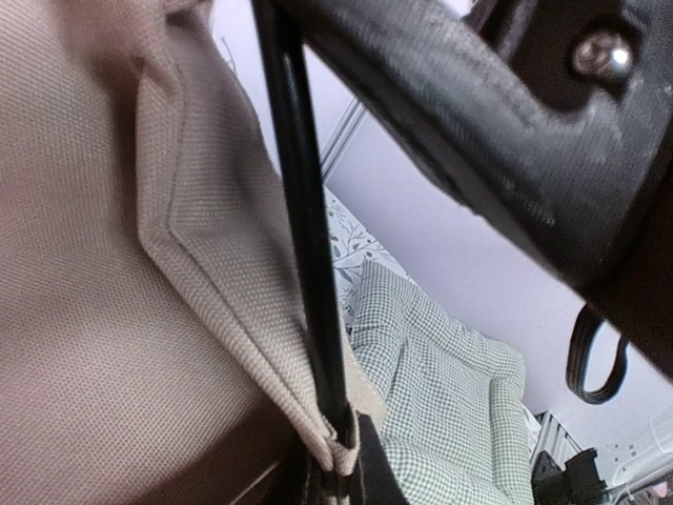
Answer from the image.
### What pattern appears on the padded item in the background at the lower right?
It has a small checked pattern in a dark shade and white.

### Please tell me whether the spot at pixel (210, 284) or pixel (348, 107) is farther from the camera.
pixel (348, 107)

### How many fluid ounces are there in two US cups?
There are 16 US fluid ounces in two US cups.

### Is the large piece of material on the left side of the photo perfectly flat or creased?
It is creased, with a raised fold running along it.

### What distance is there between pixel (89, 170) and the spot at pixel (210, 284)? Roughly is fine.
about 4 centimetres

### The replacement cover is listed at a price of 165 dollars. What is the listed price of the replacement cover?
The replacement cover is listed at 165 dollars.

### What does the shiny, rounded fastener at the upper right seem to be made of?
Silver-coloured metal

